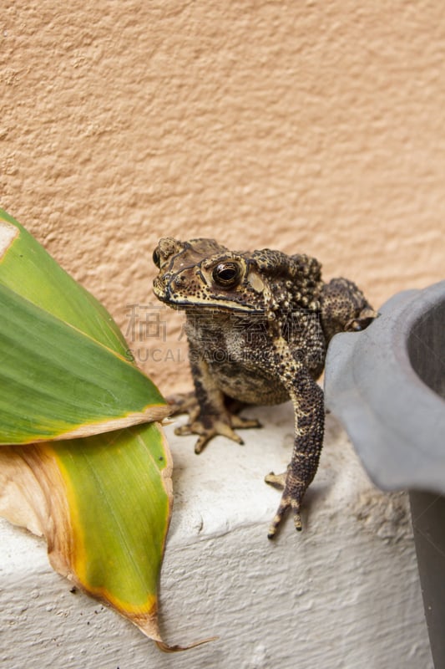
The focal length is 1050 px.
Which one is deeper in the image, the spot at pixel x=356, y=260 or the toad?
spot at pixel x=356, y=260
Straight-line distance, the toad at x=258, y=343 to the spot at pixel x=85, y=430? (Unit: cm) Leave out the unit.
4.2
I want to know how far the spot at pixel x=386, y=374 is from the camera. (Unit: cm) Leave out the unit.
17.7
distance from camera to the spot at pixel x=85, y=430? (Unit: cm) Leave out the unit.
20.0
Please report the distance between the lens and the spot at pixel x=42, y=273. (Unit: cm) Leave out the unit.
21.1
How long would a straight line from the spot at pixel x=356, y=260 to the spot at pixel x=386, y=374 be? (Unit: cm) Leave out the unit.
11.1
